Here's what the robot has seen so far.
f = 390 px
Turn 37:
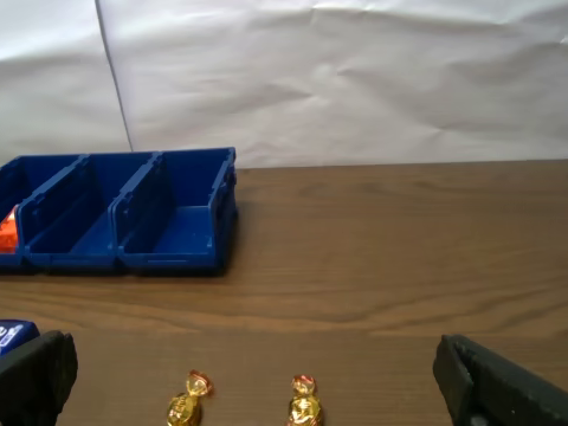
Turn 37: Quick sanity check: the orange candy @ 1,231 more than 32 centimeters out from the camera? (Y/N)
Y.
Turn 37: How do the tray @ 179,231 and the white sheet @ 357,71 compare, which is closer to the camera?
The tray.
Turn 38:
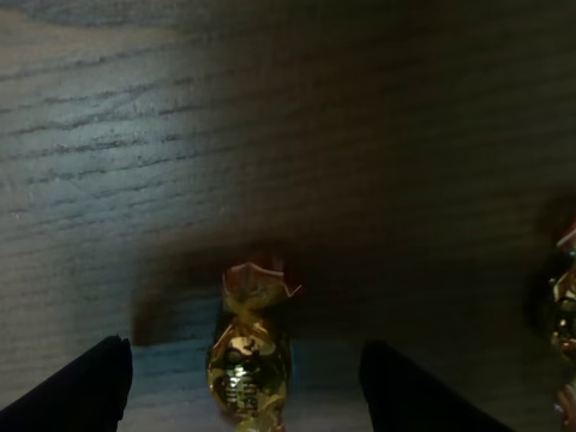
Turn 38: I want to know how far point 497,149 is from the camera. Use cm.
9.6 centimeters.
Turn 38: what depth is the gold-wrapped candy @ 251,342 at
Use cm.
8.9 centimeters.
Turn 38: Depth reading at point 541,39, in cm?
9.1 centimeters.
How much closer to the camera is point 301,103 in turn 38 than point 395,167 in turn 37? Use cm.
51.5 centimeters.
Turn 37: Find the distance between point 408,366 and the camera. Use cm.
29.2 centimeters.
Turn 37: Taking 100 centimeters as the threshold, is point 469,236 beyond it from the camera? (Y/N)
N.
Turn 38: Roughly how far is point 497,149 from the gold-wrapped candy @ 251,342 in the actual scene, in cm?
7.3 centimeters.
